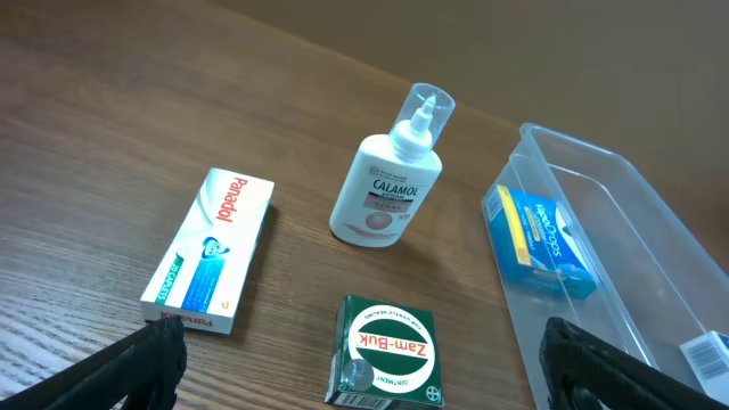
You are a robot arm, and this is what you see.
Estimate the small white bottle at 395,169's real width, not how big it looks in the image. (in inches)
2.4
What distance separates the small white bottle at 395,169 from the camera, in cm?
25.1
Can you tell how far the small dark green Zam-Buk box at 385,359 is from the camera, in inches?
8.7
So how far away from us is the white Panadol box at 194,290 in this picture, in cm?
21.3
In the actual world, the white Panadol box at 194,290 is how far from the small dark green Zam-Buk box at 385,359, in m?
0.119
